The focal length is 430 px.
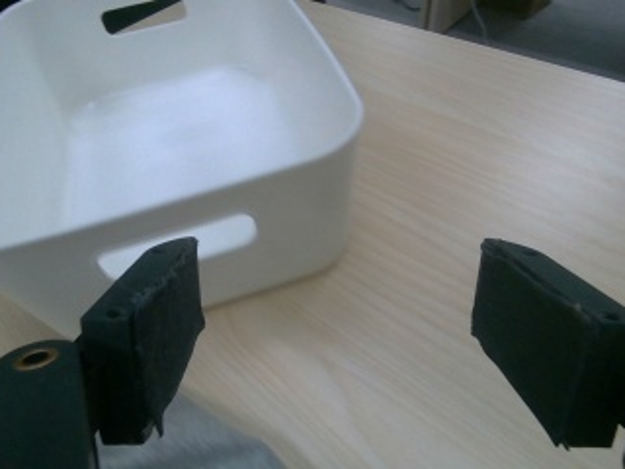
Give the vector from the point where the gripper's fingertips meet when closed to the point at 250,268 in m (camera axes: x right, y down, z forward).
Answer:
(-0.038, 0.012, 0.112)

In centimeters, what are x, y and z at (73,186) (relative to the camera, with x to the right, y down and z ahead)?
(-18.5, -3.7, 32.0)

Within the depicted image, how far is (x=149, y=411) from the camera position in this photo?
0.070 m

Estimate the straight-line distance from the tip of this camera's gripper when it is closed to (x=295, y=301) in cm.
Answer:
13.7

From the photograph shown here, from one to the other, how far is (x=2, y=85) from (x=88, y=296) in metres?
0.188

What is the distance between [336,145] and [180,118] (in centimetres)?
22.9

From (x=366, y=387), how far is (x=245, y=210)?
0.107 metres

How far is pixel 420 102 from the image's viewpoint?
13.97 inches

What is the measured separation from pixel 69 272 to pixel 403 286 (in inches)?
6.75

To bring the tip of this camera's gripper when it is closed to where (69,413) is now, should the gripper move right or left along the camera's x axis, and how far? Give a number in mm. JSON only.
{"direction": "left", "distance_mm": 35}

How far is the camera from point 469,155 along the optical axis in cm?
31.1

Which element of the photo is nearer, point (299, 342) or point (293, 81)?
point (299, 342)

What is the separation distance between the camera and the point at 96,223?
0.166m

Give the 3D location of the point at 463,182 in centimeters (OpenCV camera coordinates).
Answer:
(10.3, -3.6, 29.4)

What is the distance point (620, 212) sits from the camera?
0.270 m

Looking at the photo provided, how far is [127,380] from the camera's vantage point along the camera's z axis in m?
0.067

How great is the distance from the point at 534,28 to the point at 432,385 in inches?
68.75

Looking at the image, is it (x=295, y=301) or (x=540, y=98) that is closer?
(x=295, y=301)

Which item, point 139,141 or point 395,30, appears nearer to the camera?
point 139,141

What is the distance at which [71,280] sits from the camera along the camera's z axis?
18.6 cm

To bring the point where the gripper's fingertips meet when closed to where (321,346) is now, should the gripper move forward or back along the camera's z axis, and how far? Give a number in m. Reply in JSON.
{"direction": "forward", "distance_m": 0.115}

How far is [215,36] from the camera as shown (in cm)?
38.8

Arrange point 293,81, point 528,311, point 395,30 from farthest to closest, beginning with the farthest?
point 395,30 → point 293,81 → point 528,311

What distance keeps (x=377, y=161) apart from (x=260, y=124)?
10.4 cm

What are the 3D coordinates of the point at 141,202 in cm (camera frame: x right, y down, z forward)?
(-12.4, -2.4, 30.4)

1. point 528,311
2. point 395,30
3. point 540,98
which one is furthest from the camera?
point 395,30

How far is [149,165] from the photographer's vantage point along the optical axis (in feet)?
1.078
